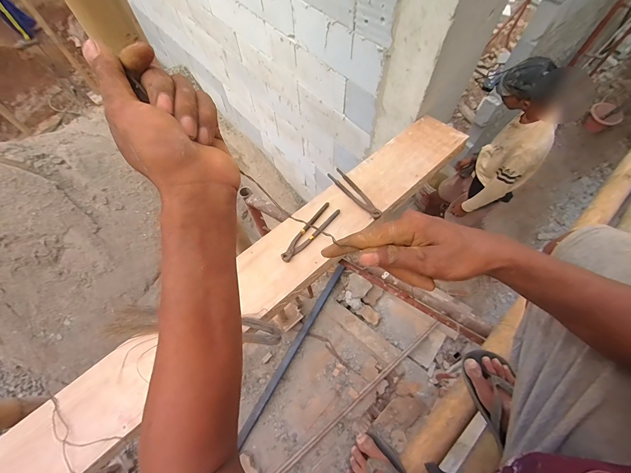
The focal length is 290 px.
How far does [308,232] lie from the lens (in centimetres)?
85.4

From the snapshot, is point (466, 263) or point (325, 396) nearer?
point (466, 263)

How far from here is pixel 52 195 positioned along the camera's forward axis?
2004 millimetres

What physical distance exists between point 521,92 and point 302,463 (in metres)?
2.789

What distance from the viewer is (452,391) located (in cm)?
69.2

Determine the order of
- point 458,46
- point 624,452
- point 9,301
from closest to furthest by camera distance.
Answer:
point 624,452 → point 458,46 → point 9,301

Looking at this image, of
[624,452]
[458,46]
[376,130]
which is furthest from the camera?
[376,130]

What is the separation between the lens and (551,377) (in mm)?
394

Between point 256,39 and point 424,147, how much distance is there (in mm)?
1422

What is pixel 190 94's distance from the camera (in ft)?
0.779

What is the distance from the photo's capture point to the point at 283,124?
2.288 metres

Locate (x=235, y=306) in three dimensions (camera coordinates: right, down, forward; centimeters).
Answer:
(-7.1, 6.2, 26.2)

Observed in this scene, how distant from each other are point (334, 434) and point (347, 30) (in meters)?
2.690

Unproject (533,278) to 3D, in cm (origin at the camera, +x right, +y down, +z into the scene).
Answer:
(21.7, 4.2, 29.2)

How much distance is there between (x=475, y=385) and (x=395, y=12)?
1.152 metres

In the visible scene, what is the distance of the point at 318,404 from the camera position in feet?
8.039

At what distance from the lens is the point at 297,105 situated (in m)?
1.913

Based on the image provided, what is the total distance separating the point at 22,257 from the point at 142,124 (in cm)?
259.9

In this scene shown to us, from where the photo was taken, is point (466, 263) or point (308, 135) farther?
point (308, 135)

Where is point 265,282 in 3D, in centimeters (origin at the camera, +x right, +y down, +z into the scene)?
(-13.6, 12.6, 80.3)

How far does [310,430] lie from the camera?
237.9 cm

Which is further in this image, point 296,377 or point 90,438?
point 296,377

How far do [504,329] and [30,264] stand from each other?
2.756 metres
